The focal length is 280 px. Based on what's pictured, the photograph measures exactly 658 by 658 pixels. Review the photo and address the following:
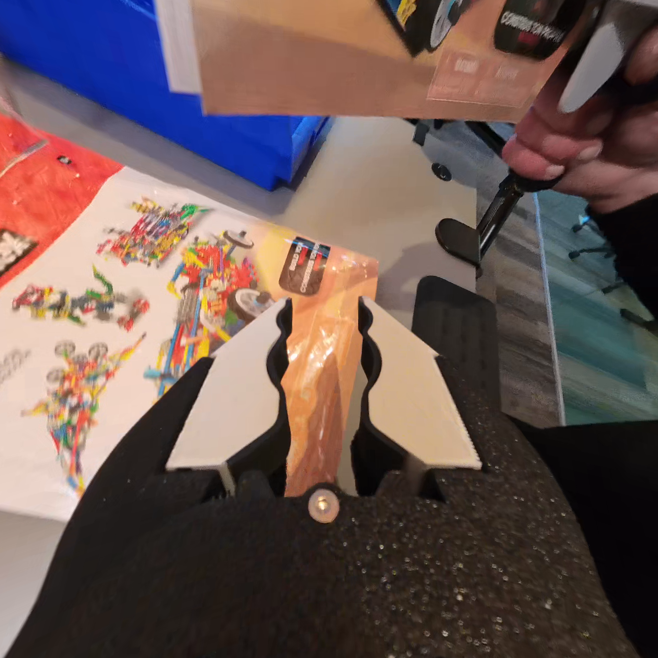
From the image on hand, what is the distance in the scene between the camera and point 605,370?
6.169 ft

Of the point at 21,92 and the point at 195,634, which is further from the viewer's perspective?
the point at 21,92

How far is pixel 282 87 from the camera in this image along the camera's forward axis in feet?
0.29

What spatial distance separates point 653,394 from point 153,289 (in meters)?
3.03

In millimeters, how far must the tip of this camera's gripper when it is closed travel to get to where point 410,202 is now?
281

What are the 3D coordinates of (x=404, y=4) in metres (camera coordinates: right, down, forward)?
(0.025, -0.105, 0.090)

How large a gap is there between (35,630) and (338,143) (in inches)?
17.02

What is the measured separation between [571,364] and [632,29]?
221.8 centimetres

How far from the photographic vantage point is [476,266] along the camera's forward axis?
361mm

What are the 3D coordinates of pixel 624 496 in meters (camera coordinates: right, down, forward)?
(0.220, 0.124, 0.206)

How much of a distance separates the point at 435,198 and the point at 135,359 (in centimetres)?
39.8

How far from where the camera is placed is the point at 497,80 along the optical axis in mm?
136

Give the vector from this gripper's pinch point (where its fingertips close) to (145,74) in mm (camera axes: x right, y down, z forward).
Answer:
(-148, -189, 70)

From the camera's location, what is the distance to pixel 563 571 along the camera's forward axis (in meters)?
0.05

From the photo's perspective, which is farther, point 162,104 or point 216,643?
point 162,104

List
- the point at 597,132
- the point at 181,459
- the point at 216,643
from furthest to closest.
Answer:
the point at 597,132 > the point at 181,459 > the point at 216,643

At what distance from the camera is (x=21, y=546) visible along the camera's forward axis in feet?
0.49

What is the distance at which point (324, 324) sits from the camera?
0.20m

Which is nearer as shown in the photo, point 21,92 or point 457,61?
point 457,61

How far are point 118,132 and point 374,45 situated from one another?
0.29 m

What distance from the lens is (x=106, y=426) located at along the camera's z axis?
177 millimetres

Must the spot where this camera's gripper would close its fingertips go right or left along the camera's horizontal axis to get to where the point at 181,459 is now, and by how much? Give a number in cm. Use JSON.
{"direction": "left", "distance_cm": 3.4}

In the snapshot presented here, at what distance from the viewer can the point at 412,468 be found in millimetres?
63

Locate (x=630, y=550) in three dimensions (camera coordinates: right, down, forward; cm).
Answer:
(20.3, 14.9, 18.5)

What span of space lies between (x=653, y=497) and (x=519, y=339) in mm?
1793

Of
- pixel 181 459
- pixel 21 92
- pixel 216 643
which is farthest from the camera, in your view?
pixel 21 92

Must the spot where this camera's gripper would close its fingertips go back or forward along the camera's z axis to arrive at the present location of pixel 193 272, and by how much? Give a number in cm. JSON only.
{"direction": "forward", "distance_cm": 7.8}
